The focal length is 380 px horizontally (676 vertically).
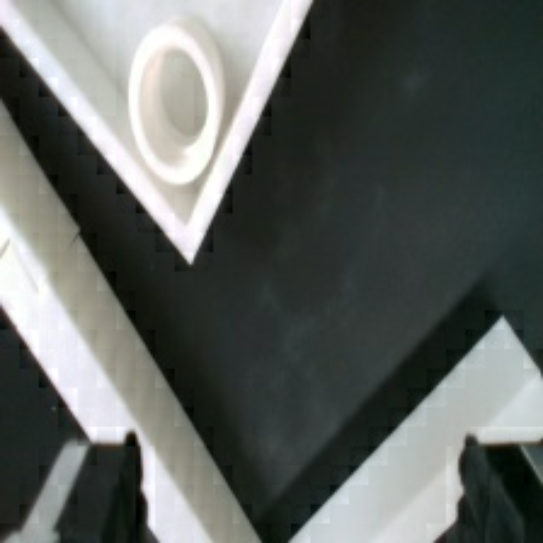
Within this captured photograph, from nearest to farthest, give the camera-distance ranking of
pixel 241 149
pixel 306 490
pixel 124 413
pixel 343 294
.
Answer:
pixel 241 149
pixel 124 413
pixel 343 294
pixel 306 490

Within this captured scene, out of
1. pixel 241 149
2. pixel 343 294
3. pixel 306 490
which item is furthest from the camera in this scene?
pixel 306 490

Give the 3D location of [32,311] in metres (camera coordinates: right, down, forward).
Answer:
(-0.101, 0.010, 0.160)

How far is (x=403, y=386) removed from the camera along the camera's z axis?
0.665 ft

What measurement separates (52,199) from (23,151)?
0.016m

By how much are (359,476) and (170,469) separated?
0.325 feet

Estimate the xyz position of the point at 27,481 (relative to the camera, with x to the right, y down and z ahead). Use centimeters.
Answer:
(-13.7, 6.7, 21.2)

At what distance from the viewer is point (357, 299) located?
19.2cm

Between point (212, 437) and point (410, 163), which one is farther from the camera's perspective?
point (212, 437)

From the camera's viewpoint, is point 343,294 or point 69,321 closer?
point 69,321

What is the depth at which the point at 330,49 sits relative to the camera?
0.165 metres

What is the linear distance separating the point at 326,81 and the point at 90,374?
12.5 cm

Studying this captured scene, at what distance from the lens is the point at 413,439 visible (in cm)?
19.6

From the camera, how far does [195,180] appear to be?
0.158 meters

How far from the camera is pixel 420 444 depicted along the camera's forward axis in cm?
19.3

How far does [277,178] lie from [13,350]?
0.142m

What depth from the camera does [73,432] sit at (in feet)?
0.673

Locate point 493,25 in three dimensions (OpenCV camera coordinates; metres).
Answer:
(0.094, -0.058, 0.165)

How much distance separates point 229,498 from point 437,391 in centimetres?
11.5

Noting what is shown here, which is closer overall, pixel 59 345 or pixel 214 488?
pixel 59 345

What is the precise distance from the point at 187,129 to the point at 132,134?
23mm

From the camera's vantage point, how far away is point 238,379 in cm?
20.0

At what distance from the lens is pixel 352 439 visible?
21.0cm
